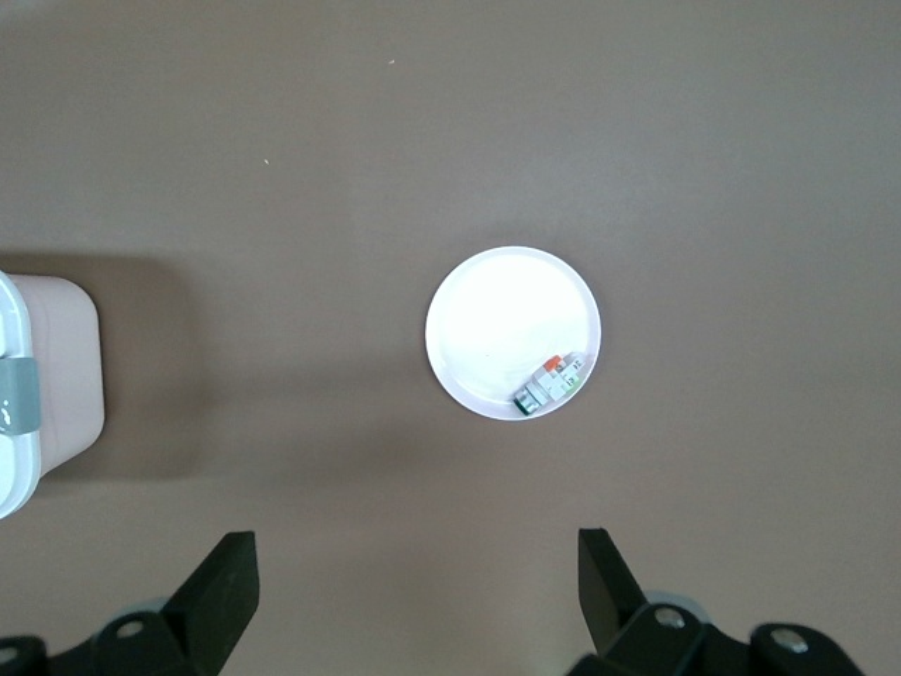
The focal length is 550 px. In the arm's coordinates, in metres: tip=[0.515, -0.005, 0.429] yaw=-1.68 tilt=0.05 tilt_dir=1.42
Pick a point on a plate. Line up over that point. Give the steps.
Plate: pixel (514, 309)
Going straight down, the gripper lands at: (459, 350)
Gap right in the picture ≈ 0.060 m
Gap up in the picture ≈ 0.044 m
Picture right, in the arm's axes = (cos(yaw), sin(yaw)) = (cos(-1.68), sin(-1.68)) = (-0.109, -0.994)
Picture up, in the arm's axes = (-sin(yaw), cos(yaw)) = (0.994, -0.109)
Move = gap right × picture right + gap up × picture up = 0.060 × (-0.109, -0.994) + 0.044 × (0.994, -0.109) = (0.037, -0.064) m
New position = tip + move = (0.515, -0.005) + (0.037, -0.064) = (0.552, -0.069) m
Length of the move = √(0.037² + (-0.064)²) = 0.074 m
Already lined up (within 0.02 m)? 0.074 ≥ 0.02, so no
